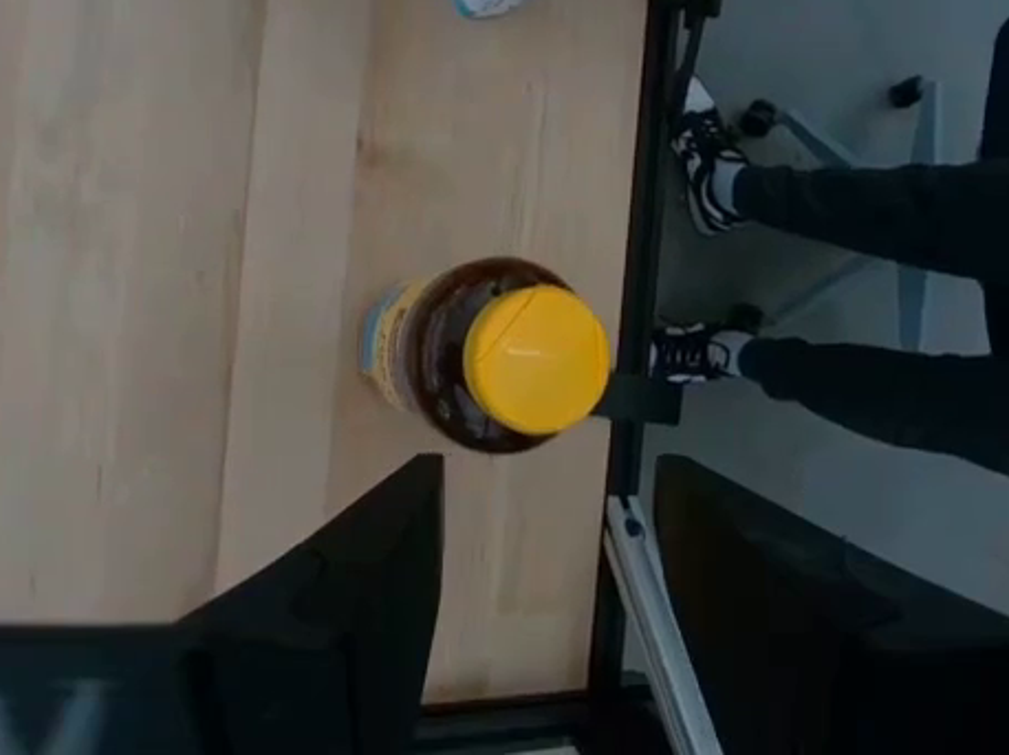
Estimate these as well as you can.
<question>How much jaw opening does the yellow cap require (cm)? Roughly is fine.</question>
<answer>5</answer>
